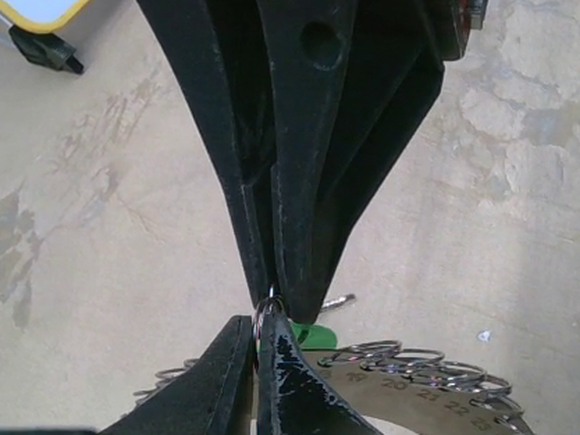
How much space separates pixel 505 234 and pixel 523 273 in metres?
0.023

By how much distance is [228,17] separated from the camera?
0.116m

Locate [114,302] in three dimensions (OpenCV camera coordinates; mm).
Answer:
(-103, 50, 350)

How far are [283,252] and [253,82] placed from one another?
4.1 centimetres

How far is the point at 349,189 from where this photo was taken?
16.1 cm

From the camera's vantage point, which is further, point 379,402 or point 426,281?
point 426,281

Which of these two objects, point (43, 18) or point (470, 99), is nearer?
point (470, 99)

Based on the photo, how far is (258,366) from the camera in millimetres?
113

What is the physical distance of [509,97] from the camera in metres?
0.334

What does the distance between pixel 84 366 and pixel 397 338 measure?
0.176 metres

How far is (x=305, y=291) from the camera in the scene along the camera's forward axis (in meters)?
0.149

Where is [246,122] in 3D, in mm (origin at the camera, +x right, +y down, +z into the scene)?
(-9, -21, 131)

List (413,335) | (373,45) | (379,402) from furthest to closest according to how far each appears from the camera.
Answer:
1. (413,335)
2. (379,402)
3. (373,45)

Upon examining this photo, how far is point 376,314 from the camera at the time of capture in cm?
29.4

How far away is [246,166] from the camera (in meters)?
0.135

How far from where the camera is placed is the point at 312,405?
0.087 m

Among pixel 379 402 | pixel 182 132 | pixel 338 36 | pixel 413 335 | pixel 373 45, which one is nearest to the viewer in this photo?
pixel 338 36

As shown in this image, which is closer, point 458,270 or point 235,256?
point 458,270

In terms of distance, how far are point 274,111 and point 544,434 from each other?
7.78 inches

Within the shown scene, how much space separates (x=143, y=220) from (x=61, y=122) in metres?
0.136

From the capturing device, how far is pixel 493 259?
0.949 ft

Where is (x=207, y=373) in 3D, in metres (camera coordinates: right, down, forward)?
(-0.014, 0.026, 0.101)

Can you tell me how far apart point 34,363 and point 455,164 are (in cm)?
26.6
